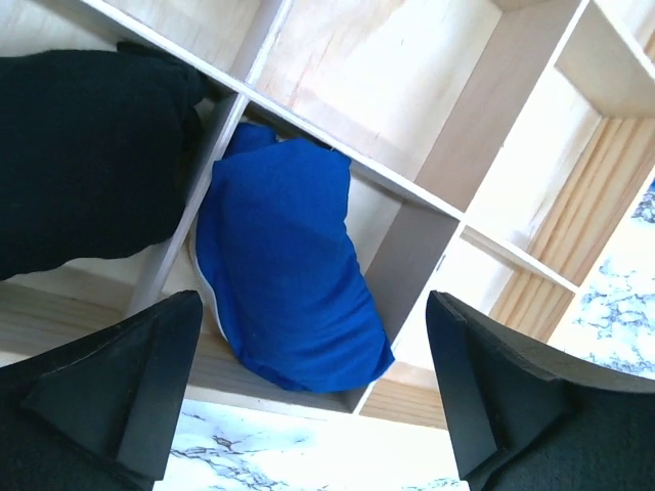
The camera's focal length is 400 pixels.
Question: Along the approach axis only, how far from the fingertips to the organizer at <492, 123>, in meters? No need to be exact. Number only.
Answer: 0.08

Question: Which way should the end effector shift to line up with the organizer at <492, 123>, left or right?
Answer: right

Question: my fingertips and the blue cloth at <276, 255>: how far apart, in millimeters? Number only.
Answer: 22

